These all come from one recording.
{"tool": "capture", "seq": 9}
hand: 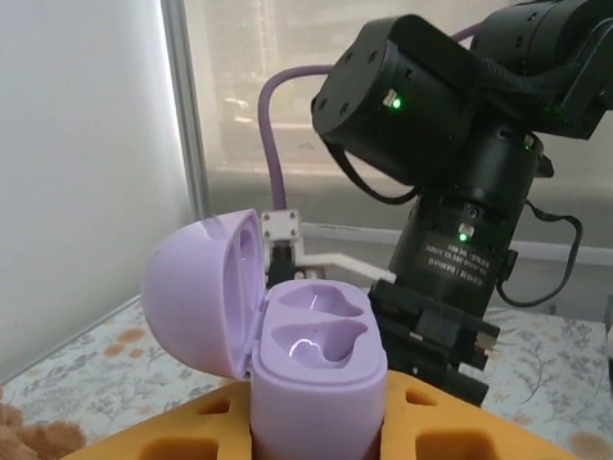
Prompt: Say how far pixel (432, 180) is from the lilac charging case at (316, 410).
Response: The straight-line distance between pixel (432, 180) and the lilac charging case at (316, 410) is 20.8 cm.

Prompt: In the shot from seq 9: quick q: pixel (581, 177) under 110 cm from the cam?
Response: yep

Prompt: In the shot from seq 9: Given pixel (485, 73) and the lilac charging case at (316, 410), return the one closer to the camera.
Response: Out of pixel (485, 73) and the lilac charging case at (316, 410), closest to the camera is the lilac charging case at (316, 410).

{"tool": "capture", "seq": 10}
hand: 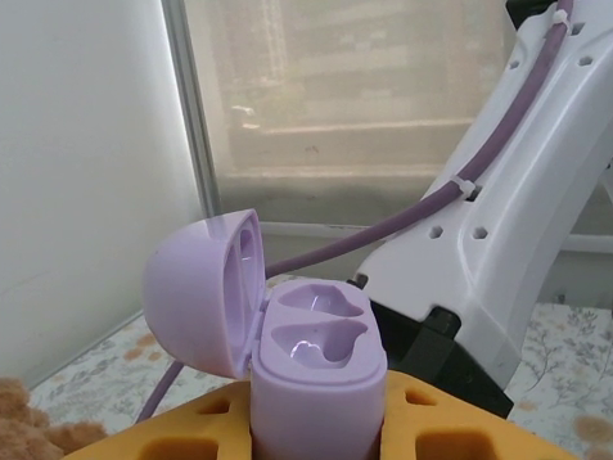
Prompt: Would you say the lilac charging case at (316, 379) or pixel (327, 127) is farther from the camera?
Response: As for the lilac charging case at (316, 379) and pixel (327, 127), the farther away is pixel (327, 127).

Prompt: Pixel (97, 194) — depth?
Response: By my estimate, pixel (97, 194) is 83.9 cm from the camera.

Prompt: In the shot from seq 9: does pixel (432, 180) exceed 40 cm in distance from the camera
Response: nope

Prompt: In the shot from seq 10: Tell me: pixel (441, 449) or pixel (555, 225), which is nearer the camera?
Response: Of pixel (441, 449) and pixel (555, 225), the one in front from the camera's view is pixel (441, 449).

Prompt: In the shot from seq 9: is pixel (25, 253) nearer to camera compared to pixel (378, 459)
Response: nope

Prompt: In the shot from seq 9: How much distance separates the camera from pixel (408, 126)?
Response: Pixel (408, 126) sits 23.4 cm from the camera.

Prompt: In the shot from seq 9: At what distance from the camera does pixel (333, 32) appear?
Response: The distance from the camera to pixel (333, 32) is 84.6 cm.

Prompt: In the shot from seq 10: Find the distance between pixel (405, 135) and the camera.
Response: The camera depth at pixel (405, 135) is 88.0 cm.

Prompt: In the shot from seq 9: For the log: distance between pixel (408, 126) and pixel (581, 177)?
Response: Measured in 3D, the distance from pixel (408, 126) to pixel (581, 177) is 64.9 cm.

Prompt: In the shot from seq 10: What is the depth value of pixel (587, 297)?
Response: Seen from the camera, pixel (587, 297) lies at a depth of 82.0 cm.

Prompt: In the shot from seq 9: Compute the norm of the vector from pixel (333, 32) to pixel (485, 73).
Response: In the real scene, pixel (333, 32) and pixel (485, 73) are separated by 65.4 cm, point to point.

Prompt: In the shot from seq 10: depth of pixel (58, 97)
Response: Looking through the camera, pixel (58, 97) is about 76.6 cm away.

